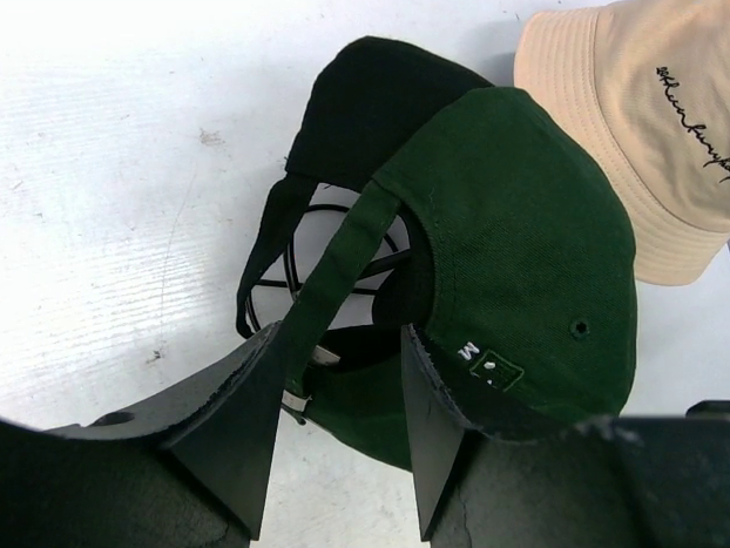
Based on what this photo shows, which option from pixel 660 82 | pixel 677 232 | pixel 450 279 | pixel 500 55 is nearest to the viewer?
pixel 450 279

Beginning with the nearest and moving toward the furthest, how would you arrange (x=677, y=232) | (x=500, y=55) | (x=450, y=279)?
(x=450, y=279) → (x=677, y=232) → (x=500, y=55)

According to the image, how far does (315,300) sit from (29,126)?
0.932 feet

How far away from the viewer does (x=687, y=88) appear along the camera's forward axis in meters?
0.31

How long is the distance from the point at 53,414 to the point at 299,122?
28.5 cm

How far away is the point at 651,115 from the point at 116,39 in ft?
1.30

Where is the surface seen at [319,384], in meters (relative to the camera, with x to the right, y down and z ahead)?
(-0.018, 0.045, 0.188)

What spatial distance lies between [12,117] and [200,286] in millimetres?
169

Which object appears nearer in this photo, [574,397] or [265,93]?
[574,397]

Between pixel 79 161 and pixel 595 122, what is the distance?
380 millimetres

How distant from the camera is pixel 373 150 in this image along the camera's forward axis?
6.90 inches

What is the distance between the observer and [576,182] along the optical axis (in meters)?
0.16

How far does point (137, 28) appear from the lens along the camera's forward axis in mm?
348

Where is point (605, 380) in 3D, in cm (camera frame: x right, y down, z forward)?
(9.0, 4.0, 17.2)

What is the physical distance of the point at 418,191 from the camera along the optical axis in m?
0.15

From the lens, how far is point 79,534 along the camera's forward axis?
0.05 meters

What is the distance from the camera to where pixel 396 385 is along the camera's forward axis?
0.18 m

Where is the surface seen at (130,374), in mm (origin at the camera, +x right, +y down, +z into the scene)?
(-166, 72, 323)

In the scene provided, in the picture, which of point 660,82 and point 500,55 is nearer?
point 660,82

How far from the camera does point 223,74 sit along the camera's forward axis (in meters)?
0.37

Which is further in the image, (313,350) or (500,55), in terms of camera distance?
(500,55)

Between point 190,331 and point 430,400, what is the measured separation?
0.953 ft

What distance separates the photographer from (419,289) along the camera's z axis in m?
0.16
